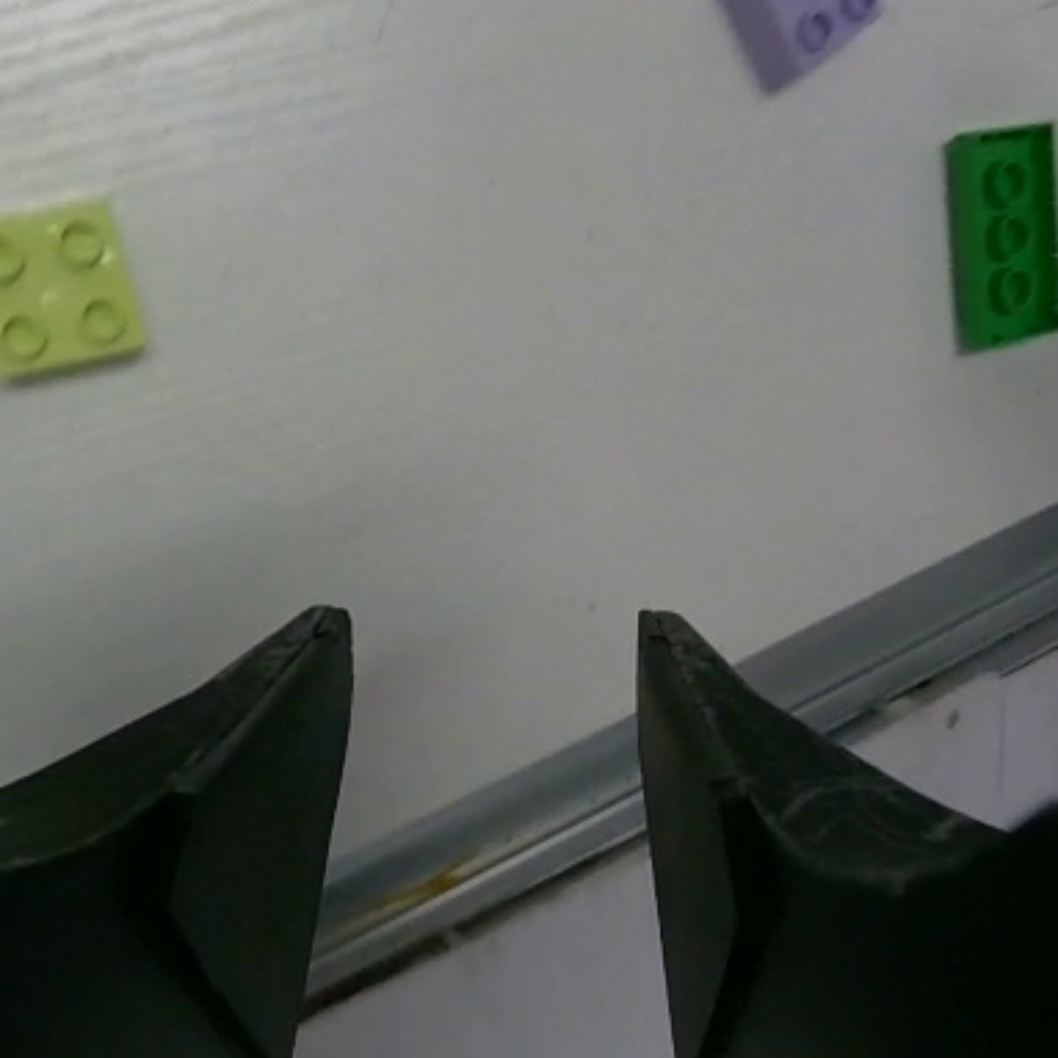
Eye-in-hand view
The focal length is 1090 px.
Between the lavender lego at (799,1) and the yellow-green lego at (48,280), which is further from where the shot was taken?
The lavender lego is more distant.

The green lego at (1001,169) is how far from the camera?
It's roughly 322 mm from the lens.

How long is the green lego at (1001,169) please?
Somewhere around 63 mm.

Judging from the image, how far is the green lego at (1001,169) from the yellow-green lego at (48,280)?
~265 mm

